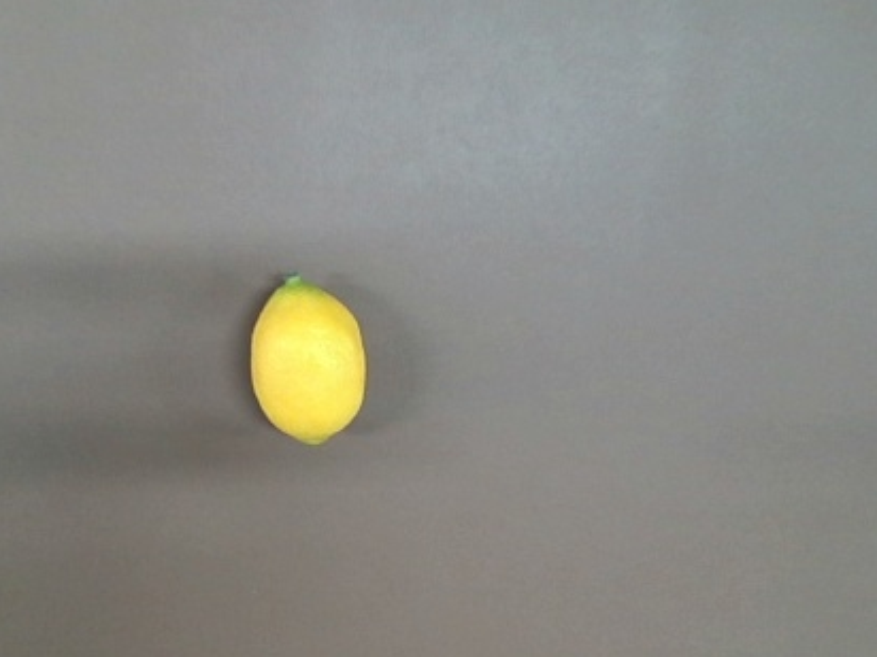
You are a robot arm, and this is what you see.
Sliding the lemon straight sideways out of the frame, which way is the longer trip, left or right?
right
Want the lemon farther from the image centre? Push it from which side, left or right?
right
